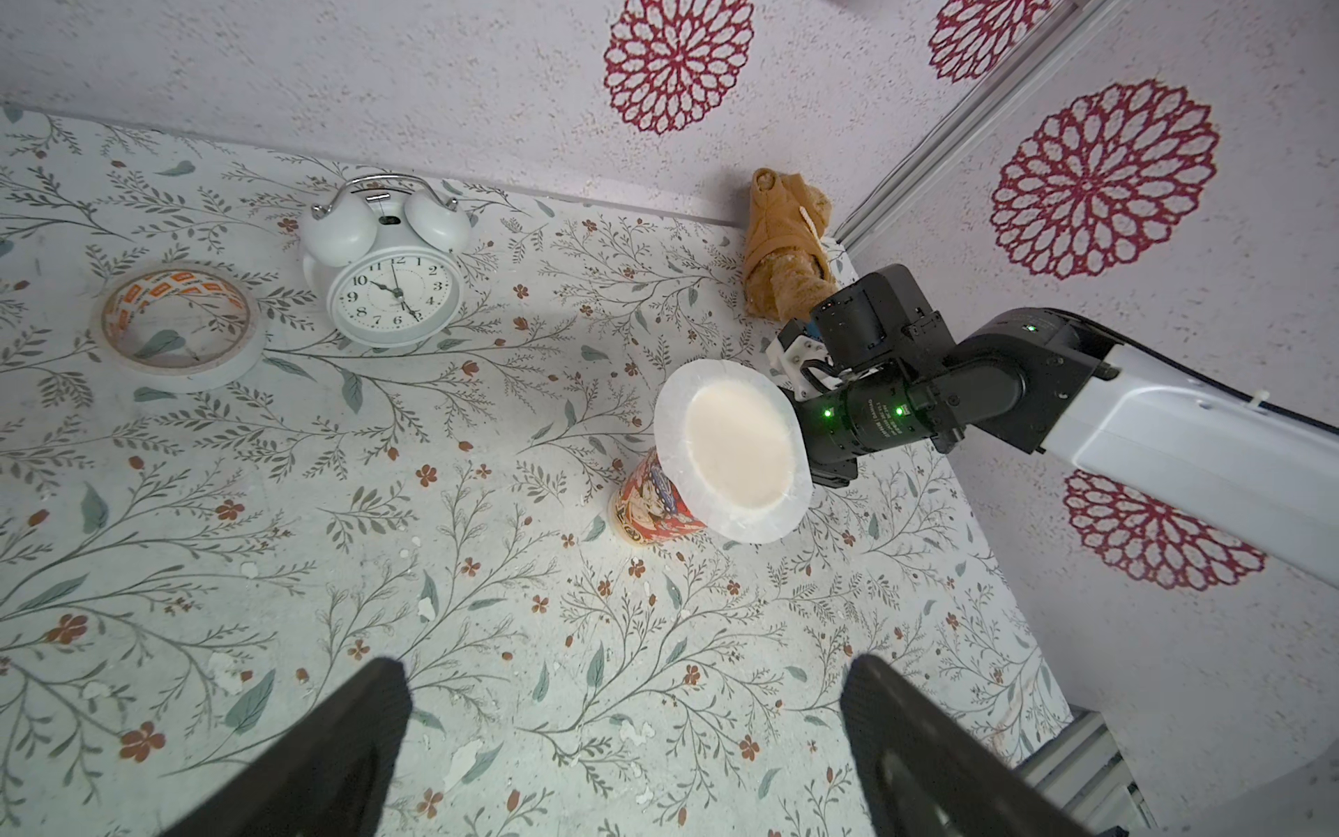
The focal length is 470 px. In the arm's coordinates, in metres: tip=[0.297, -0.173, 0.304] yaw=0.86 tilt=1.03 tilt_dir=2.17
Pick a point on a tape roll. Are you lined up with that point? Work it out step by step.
Tape roll: at (180, 326)
Going straight down, the gripper lands at: (471, 687)
Offset right in the image ≈ -0.248 m
Offset up in the image ≈ 0.223 m
Image right, in the arm's axes = (cos(yaw), sin(yaw)) = (cos(0.86), sin(0.86)) = (0.652, 0.758)
Image up, in the arm's axes = (-sin(yaw), cos(yaw)) = (-0.758, 0.652)
Move = offset right × image right + offset up × image up = -0.248 × (0.652, 0.758) + 0.223 × (-0.758, 0.652) = (-0.331, -0.043) m
Target = tip + move = (0.297, -0.173) + (-0.331, -0.043) = (-0.034, -0.216) m
Distance to move = √((-0.331)² + (-0.043)²) = 0.334 m
Lined up (within 0.02 m)? 0.334 ≥ 0.02, so no
